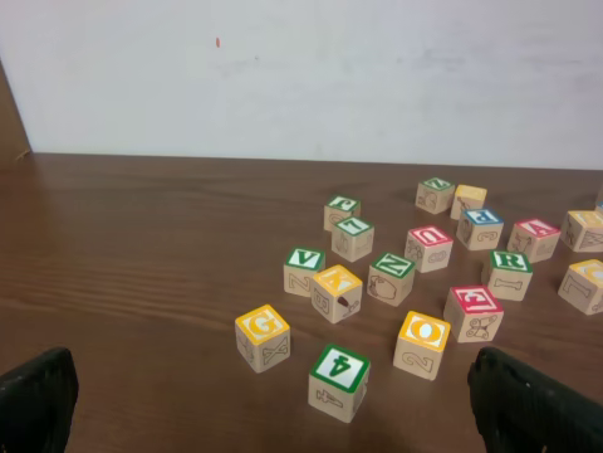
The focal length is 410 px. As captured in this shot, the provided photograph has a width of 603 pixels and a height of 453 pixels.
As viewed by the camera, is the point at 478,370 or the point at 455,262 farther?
the point at 455,262

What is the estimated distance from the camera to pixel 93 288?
1.197 ft

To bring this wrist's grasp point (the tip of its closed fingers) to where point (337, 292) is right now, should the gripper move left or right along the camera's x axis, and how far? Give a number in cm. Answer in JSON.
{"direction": "right", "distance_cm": 3.6}

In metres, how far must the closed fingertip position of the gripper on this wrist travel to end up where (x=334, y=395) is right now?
0.17

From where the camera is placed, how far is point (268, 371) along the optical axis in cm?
29.1

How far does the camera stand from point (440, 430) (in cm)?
25.8

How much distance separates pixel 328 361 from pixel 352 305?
78 mm

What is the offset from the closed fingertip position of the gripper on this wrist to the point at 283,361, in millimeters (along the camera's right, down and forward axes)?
(-5, 65, 204)

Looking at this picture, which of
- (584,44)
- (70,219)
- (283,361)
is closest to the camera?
(283,361)

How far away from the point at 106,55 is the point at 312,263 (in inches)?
18.32

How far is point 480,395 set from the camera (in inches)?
3.72

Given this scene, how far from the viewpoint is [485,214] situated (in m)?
0.42

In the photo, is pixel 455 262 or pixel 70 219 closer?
pixel 455 262

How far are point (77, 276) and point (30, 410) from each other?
0.35 metres

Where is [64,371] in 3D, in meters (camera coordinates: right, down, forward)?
(-0.053, 0.033, 0.087)

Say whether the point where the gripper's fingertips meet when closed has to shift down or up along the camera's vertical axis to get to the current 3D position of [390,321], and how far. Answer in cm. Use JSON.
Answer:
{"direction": "down", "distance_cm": 4.3}

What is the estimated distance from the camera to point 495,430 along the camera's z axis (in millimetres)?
89

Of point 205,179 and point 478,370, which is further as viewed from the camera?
point 205,179

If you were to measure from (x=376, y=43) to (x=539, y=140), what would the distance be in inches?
10.18

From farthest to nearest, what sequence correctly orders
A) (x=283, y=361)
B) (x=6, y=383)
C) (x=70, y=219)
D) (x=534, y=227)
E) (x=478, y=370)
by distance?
(x=70, y=219) > (x=534, y=227) > (x=283, y=361) > (x=478, y=370) > (x=6, y=383)

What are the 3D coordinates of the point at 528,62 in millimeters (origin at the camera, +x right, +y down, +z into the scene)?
(281, -204, 528)

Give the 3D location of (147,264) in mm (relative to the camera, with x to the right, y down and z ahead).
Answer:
(-154, 38, 398)

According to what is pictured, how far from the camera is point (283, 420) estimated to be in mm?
259

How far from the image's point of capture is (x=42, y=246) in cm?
42.4

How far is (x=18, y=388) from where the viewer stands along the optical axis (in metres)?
0.07

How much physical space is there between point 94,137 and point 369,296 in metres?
0.53

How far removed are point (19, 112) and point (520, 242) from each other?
740mm
